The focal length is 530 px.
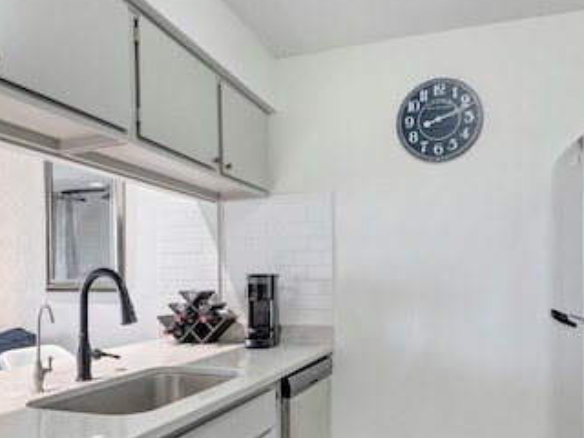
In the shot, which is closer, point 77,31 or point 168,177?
point 77,31

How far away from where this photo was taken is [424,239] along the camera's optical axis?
2.62 metres

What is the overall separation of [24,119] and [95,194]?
5.28 feet

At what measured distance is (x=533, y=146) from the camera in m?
2.54

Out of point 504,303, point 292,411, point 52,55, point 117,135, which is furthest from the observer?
point 504,303

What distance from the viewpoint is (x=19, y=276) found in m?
3.24

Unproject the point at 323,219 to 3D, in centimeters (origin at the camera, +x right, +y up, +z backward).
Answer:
(16, -1, -278)

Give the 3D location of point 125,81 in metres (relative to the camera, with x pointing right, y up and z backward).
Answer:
(-0.54, 0.43, -1.71)

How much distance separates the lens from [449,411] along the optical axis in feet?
8.20

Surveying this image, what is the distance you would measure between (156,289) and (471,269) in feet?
5.51

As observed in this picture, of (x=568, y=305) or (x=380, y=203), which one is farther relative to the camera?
(x=380, y=203)

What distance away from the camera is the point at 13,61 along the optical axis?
1279 millimetres

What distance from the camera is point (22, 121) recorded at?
4.93 feet

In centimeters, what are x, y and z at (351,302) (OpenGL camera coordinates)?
(30, -44, -270)

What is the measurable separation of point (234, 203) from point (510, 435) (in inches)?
70.9

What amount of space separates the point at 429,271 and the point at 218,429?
1.46 m

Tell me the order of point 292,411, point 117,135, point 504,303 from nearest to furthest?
point 117,135, point 292,411, point 504,303

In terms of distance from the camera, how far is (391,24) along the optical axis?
2.62m

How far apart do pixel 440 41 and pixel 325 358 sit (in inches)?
65.1

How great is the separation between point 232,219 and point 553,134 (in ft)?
5.30

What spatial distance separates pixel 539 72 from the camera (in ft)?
8.46

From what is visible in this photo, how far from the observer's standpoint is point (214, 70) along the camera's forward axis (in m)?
2.33

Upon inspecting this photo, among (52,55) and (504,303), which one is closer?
(52,55)
